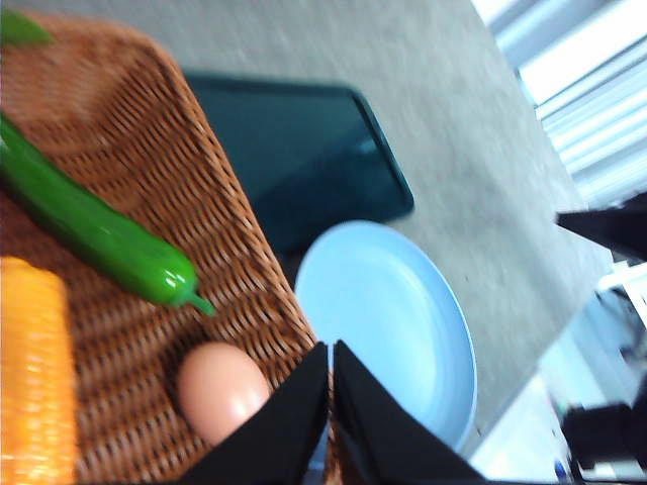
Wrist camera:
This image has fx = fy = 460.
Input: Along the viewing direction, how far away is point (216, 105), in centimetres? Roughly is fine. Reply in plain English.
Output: Measured from the camera, point (216, 105) is 38 cm away.
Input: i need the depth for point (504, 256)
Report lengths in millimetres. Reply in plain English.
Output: From the lens, point (504, 256) is about 606 mm away.
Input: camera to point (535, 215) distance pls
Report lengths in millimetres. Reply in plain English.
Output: From the viewpoint of this photo, point (535, 215) is 725 mm away.
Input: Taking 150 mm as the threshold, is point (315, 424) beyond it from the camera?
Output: no
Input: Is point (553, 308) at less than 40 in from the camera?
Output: yes
